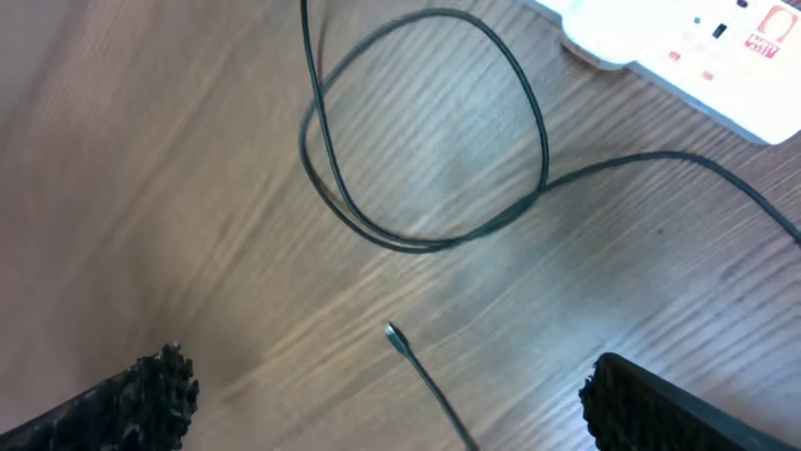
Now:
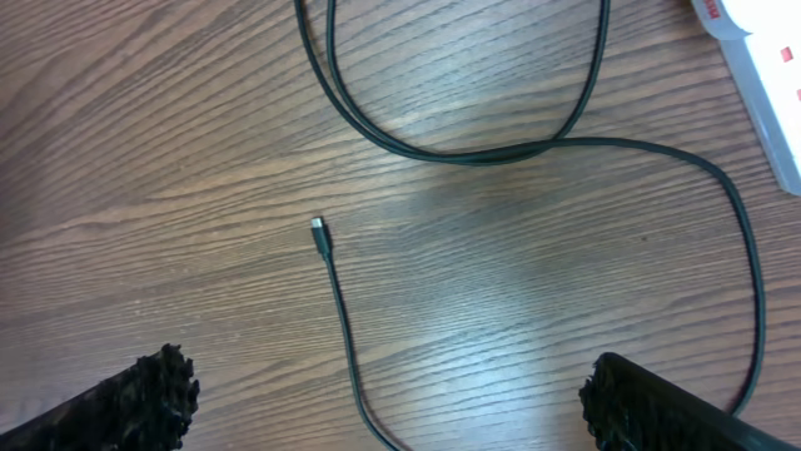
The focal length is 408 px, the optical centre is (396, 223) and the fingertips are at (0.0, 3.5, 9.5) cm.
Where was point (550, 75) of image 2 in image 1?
[511, 144]
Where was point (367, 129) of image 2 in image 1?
[393, 243]
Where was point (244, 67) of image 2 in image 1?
[294, 235]
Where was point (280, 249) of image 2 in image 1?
[370, 362]
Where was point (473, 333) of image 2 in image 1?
[558, 373]
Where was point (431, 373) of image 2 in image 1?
[540, 426]
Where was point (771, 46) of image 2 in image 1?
[658, 58]
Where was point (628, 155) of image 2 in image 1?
[605, 174]
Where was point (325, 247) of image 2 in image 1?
[403, 347]
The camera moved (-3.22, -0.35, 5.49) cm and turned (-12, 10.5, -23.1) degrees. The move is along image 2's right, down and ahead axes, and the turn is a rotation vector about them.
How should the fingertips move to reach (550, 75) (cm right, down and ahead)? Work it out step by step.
In image 1: (511, 144)
Lens distortion: small
With the camera's turn undone = (511, 144) rotated by (12, -10.5, 23.1) degrees = (478, 96)
Parallax in x = 478 - 550 = -72 px
Pixels from centre = 478 - 396 = 82 px
Depth = (focal length · move right - pixels from centre · move ahead) / parallax = (408 · (-3.22) - 82 · 5.49) / (-72) = (-1313.76 - 450.18) / (-72) = -1763.94 / (-72) = 24.5 cm
Right of the camera = (x - centre x) · depth / focal length = (550 - 396) · 24.5 / 408 = 9.2 cm
Down from the camera = (y - centre y) · depth / focal length = (75 - 223) · 24.5 / 408 = -8.9 cm
From the fingertips = (right, down, depth) - fingertips = (9.2, -8.9, 24.5) - (0.0, 3.5, 9.5) = (9.2, -12.4, 15.0) cm
Between the fingers? no
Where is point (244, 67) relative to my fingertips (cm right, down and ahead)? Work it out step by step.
In image 1: (294, 235)
Lens distortion: small
With the camera's turn undone = (294, 235) rotated by (12, -10.5, 23.1) degrees = (229, 88)
Parallax in y = 88 - 67 = 21 px
Pixels from centre = 88 - 223 = -135 px
Depth = (focal length · move down - pixels from centre · move ahead) / parallax = (408 · (-0.35) - (-135) · 5.49) / 21 = (-142.8 - (-741.15)) / 21 = 598.35 / 21 = 28.5 cm
Right of the camera ≈ -10.7 cm
Down from the camera ≈ -11.1 cm
From the fingertips = (right, down, depth) - fingertips = (-10.7, -11.1, 28.5) - (0.0, 3.5, 9.5) = (-10.7, -14.6, 19.0) cm
Between the fingers? no
